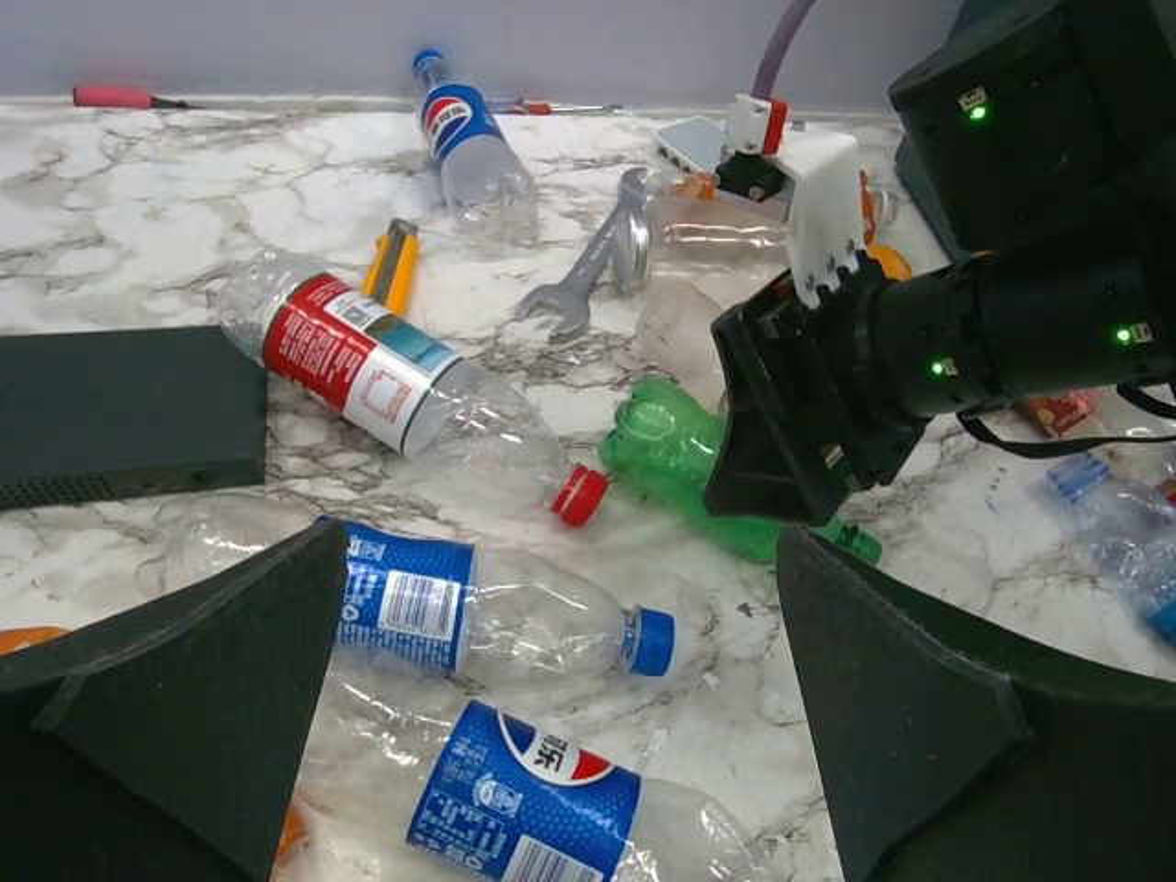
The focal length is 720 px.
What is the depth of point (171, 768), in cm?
8.7
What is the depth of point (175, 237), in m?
0.491
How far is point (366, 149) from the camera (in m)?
0.585
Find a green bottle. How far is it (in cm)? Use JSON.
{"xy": [658, 451], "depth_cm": 38.0}
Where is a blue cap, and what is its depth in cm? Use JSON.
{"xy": [655, 625], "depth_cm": 33.0}
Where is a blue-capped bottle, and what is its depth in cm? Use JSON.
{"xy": [491, 197], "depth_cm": 49.5}
